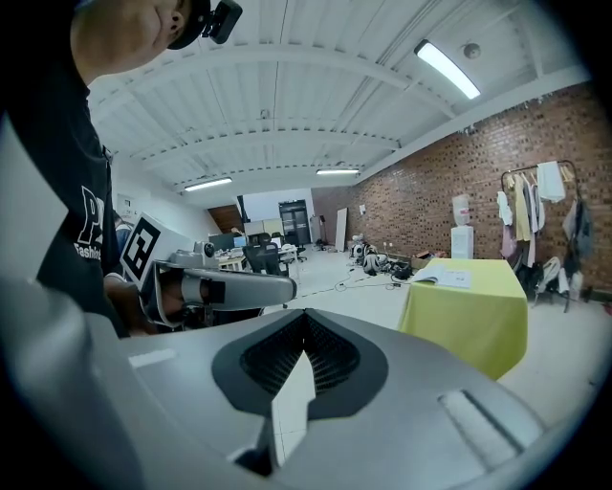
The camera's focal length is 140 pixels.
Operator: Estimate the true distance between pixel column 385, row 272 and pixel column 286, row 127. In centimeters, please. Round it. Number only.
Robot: 333
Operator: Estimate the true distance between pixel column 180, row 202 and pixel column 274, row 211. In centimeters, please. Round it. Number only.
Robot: 376
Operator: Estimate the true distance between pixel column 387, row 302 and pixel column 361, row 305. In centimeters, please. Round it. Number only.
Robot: 36
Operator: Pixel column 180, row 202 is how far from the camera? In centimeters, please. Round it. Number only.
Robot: 339
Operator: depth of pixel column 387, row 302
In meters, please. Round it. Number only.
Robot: 1.72
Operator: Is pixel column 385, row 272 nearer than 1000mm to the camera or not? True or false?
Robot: false
